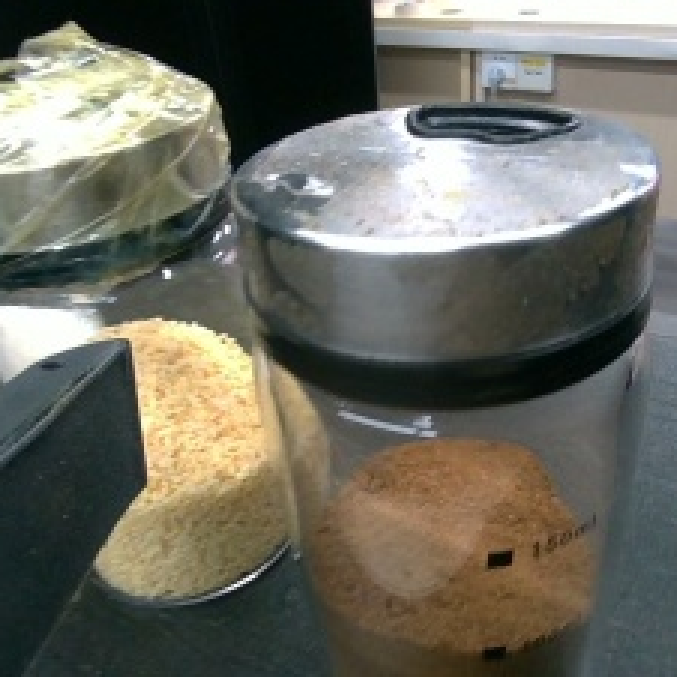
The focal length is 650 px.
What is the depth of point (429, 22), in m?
1.569
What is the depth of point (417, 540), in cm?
8.5
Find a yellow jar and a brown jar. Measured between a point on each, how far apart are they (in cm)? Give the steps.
Yellow jar: pixel (187, 453), depth ≈ 13.3 cm
Brown jar: pixel (447, 259), depth ≈ 6.4 cm
Gap in the image plane ≈ 5.7 cm
Depth gap = 13.3 − 6.4 = 6.9 cm
Straight-line distance = √(gap in the image plane² + depth gap²) = √(5.7² + 6.9²) = 8.9 cm
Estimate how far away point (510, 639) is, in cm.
9.3
